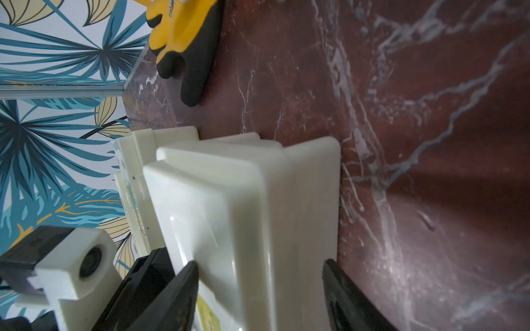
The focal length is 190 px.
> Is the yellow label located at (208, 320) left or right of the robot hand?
left
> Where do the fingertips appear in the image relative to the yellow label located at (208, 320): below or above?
above
